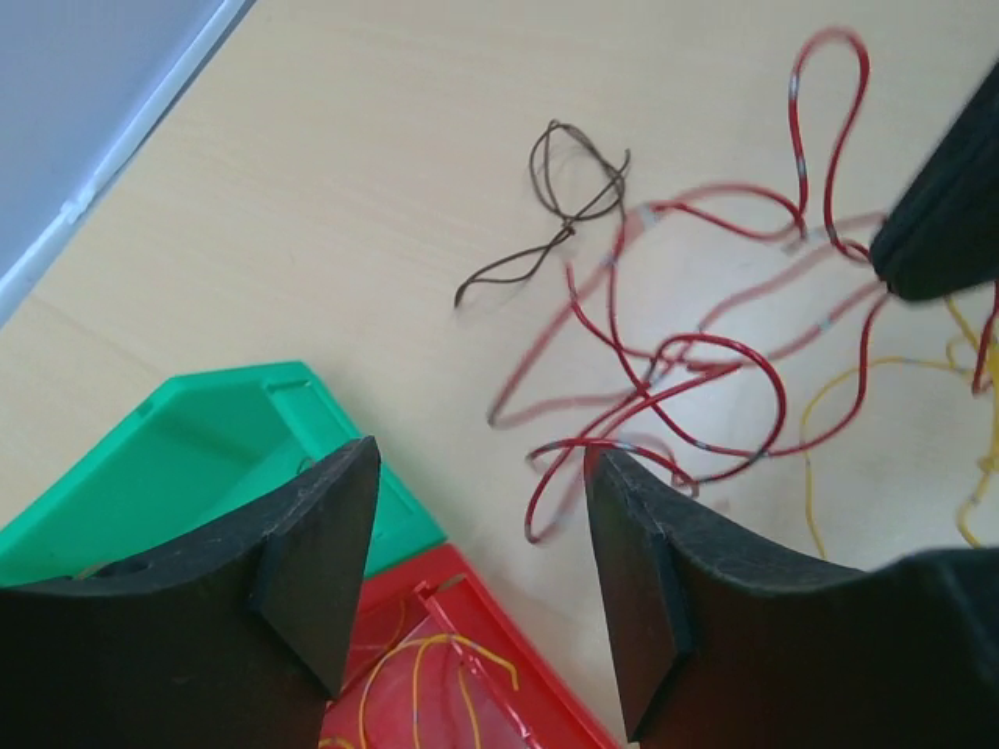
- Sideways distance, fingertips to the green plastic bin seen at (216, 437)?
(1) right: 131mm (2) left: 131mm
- (2) left: 131mm
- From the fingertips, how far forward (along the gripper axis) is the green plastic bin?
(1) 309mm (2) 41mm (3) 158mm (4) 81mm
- (4) 81mm
